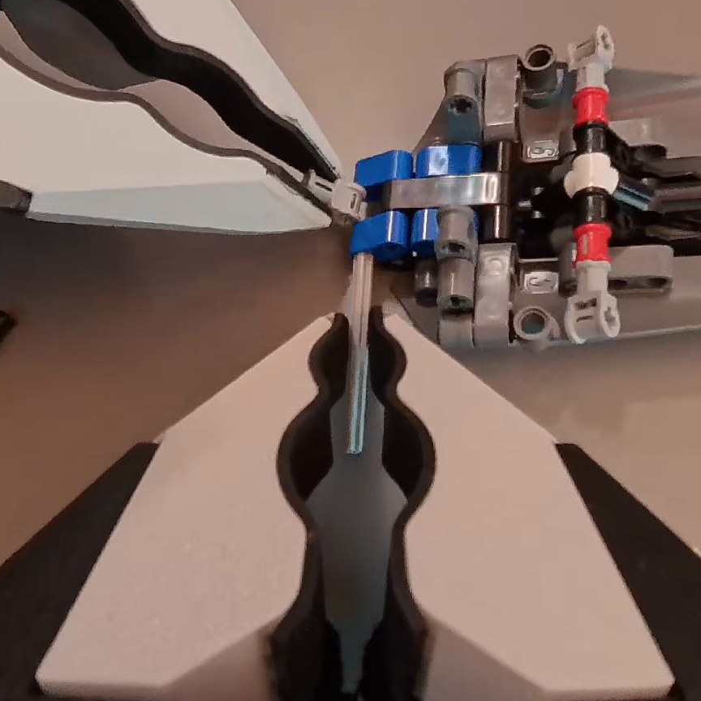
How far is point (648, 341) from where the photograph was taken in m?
0.149

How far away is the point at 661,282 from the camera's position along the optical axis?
0.445 ft

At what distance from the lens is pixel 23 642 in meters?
0.066

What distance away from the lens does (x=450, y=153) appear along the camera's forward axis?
5.95 inches

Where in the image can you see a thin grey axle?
[358, 360]

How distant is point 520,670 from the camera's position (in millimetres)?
63

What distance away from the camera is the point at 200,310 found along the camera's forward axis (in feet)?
0.554
